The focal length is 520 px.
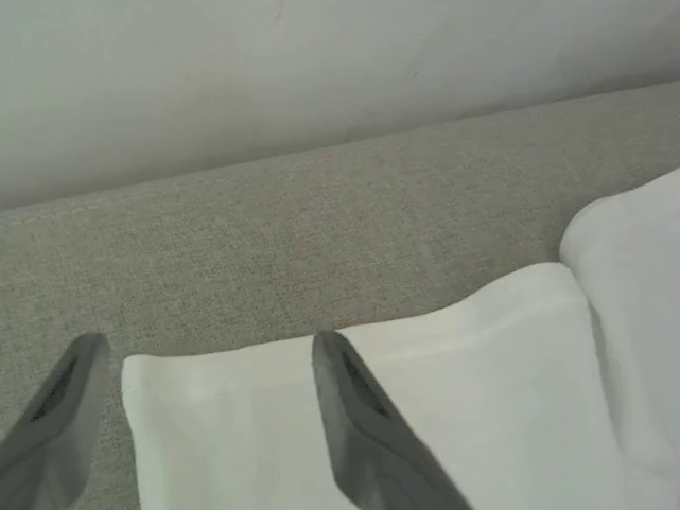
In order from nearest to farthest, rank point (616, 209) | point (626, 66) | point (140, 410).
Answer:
point (140, 410) < point (616, 209) < point (626, 66)

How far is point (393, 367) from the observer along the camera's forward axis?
0.214 m

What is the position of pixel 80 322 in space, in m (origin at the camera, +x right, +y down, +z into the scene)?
(-0.098, 0.026, 0.185)

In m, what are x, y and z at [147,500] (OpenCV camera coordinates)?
(-0.061, 0.080, 0.158)

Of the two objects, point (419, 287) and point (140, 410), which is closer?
point (140, 410)

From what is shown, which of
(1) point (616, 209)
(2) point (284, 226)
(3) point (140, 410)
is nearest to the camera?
(3) point (140, 410)

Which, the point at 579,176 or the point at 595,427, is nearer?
the point at 595,427

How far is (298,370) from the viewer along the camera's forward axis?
199mm

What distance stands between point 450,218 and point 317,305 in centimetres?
8.9

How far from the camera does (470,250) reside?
263mm

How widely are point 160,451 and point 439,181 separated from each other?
193 mm

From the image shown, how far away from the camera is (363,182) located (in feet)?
0.888

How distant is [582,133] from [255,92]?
196 mm

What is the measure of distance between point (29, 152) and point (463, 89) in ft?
0.977

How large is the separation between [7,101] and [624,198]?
0.327m

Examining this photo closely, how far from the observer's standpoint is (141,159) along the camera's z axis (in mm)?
337

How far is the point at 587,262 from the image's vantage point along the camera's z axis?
262mm

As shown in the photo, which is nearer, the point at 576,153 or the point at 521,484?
the point at 521,484

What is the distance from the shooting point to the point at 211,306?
0.675 feet

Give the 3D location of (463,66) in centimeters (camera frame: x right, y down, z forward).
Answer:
(7.9, -12.4, 37.2)

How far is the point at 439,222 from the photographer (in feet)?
0.884

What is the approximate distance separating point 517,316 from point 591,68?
0.299 meters

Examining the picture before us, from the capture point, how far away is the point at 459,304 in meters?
0.229
